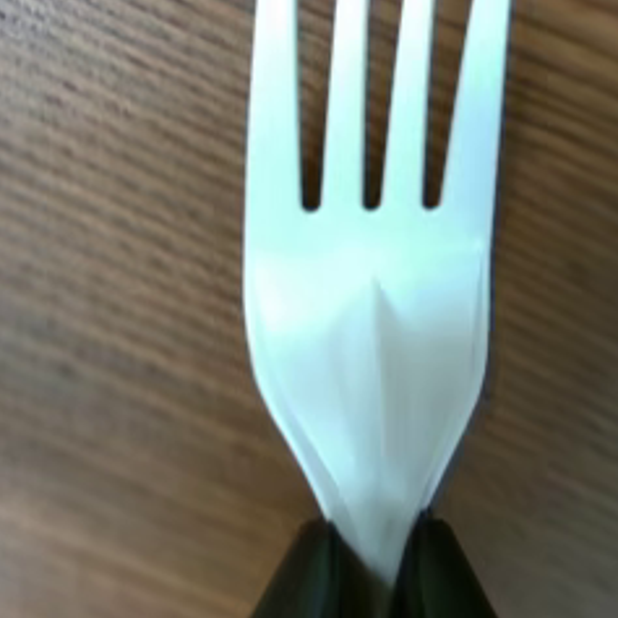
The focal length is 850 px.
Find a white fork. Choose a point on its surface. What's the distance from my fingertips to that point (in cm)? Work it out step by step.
Where the fingertips would meet: pixel (375, 559), depth: about 9.5 cm
White fork: pixel (366, 280), depth: about 9.8 cm
Forward = object depth - fingertip depth = 9.8 - 9.5 = 0.3 cm
Right of the fingertips: about -0.1 cm
Down from the fingertips: about -3.1 cm
Straight-line distance = sqrt(forward^2 + right^2 + down^2) = sqrt(0.3^2 + (-0.1)^2 + (-3.1)^2) = 3.1 cm
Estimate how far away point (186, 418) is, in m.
0.100
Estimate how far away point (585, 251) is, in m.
0.101
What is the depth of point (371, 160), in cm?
9.5
